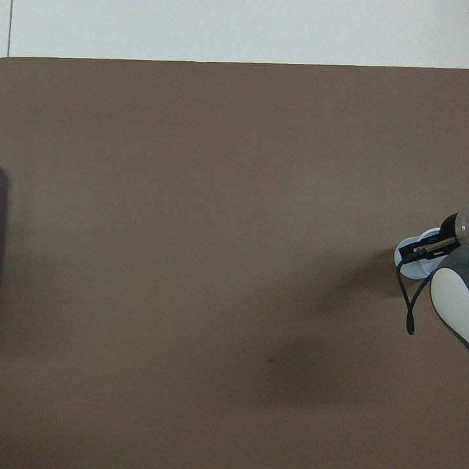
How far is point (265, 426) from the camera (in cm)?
83.1
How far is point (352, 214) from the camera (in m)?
0.893
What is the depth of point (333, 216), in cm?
89.2
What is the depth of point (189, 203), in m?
0.891
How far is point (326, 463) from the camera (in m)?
0.825
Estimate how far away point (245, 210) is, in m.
0.890
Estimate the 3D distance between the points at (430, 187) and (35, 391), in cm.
86.6
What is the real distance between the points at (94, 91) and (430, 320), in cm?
81.2
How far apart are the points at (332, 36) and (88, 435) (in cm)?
93.9
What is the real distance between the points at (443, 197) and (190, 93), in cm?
55.4
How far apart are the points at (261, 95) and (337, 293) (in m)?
0.432
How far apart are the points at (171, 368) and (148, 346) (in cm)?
5.9
